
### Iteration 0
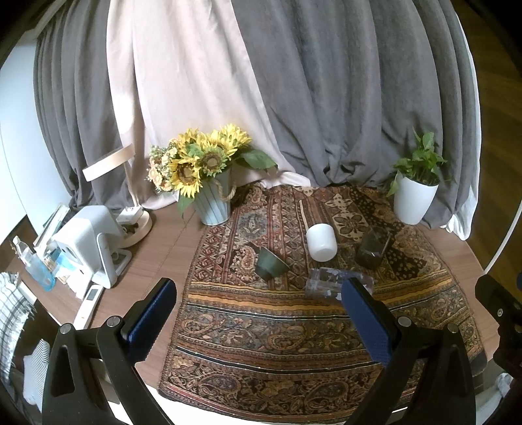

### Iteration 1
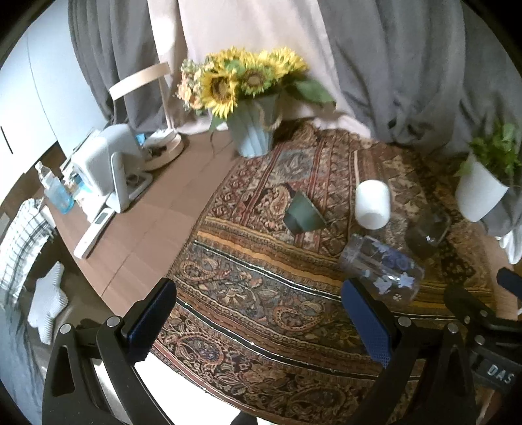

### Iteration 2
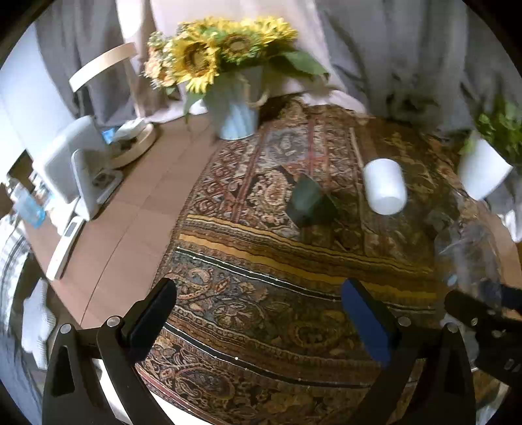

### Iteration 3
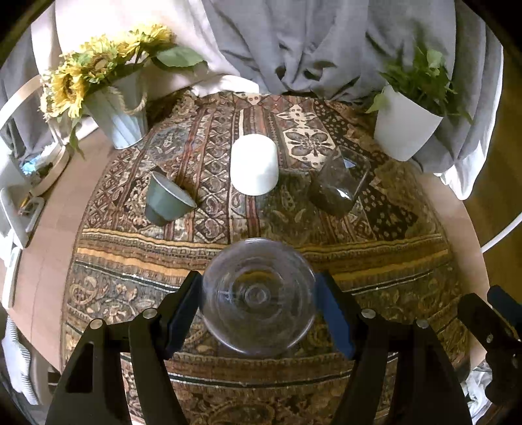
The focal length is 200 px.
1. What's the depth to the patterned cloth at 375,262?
235 mm
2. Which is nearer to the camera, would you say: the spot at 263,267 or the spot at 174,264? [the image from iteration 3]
The spot at 263,267
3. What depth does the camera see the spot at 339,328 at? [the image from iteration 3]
74 mm
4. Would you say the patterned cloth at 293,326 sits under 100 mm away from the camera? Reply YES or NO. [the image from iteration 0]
NO
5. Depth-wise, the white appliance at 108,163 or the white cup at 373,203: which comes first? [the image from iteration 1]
The white cup
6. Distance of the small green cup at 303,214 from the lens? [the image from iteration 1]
294 mm
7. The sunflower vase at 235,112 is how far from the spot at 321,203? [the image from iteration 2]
256 mm
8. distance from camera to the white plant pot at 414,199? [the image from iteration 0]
433 mm
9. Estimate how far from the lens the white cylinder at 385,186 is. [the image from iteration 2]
236 mm
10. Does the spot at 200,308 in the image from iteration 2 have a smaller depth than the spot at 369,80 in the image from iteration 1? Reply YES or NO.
YES
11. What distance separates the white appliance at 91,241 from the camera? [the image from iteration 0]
347 mm
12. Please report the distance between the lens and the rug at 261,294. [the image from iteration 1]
274 mm
